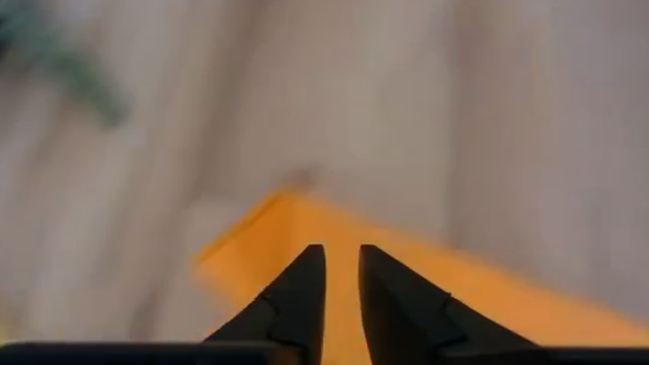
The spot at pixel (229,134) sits 22.2 centimeters from the camera.
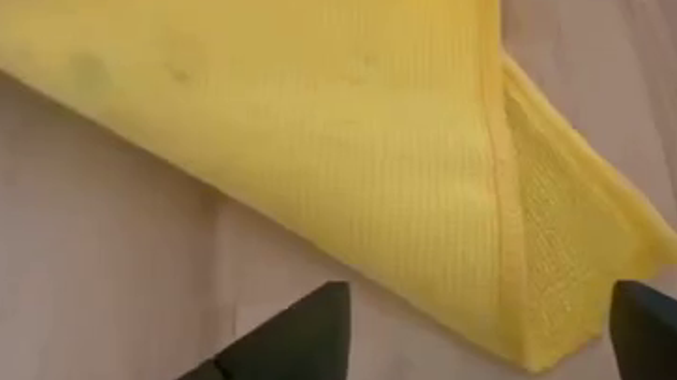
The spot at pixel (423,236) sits 13.7 centimeters from the camera.
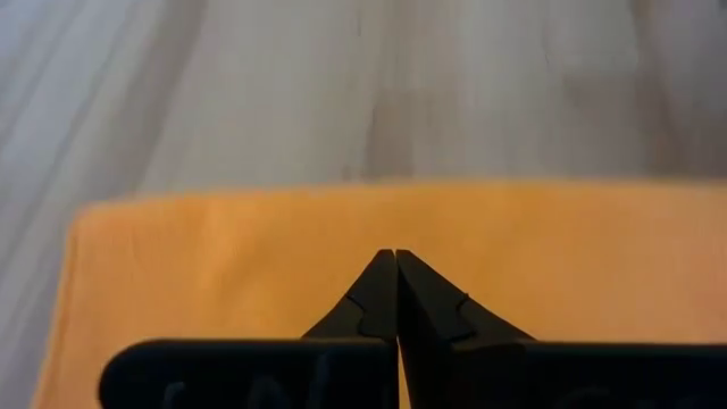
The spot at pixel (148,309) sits 15.1 centimeters from the camera.
